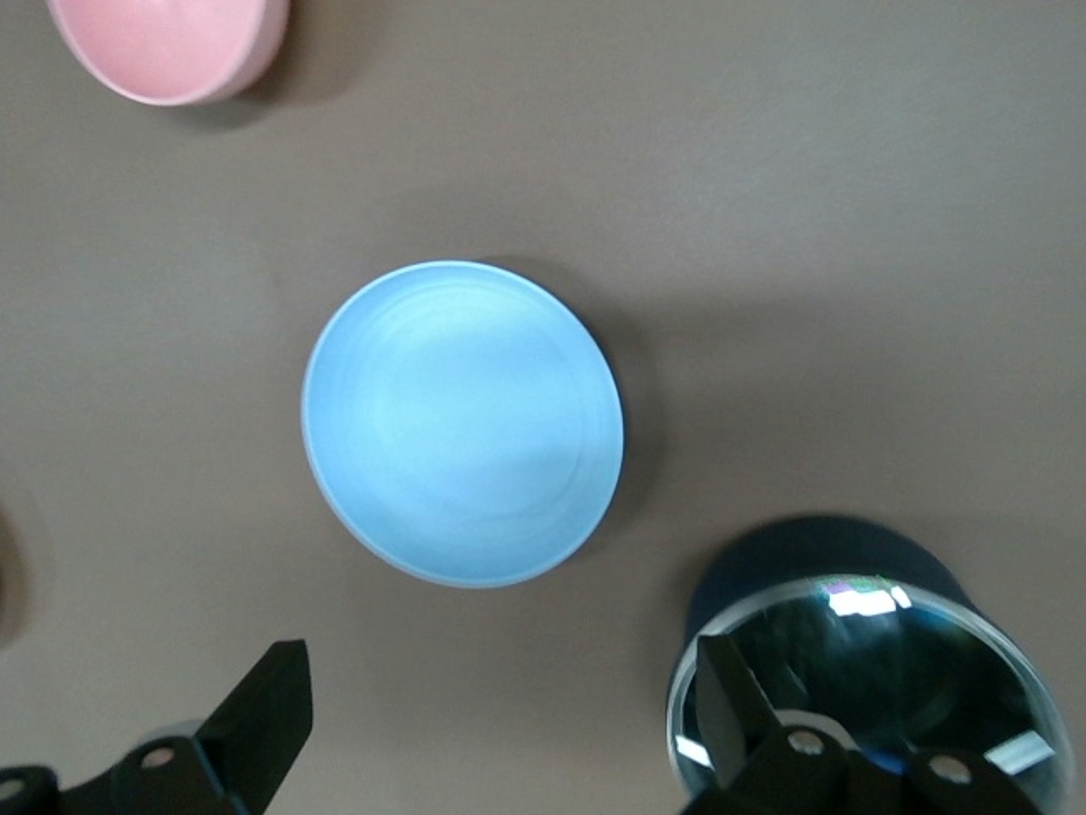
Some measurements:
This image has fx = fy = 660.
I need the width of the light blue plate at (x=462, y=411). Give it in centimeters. About 19.9 cm.
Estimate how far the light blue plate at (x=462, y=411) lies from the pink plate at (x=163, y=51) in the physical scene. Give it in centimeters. About 28.4 cm.
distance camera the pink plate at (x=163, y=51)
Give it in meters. About 0.396 m.
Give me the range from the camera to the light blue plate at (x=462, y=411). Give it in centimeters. About 41.4 cm.
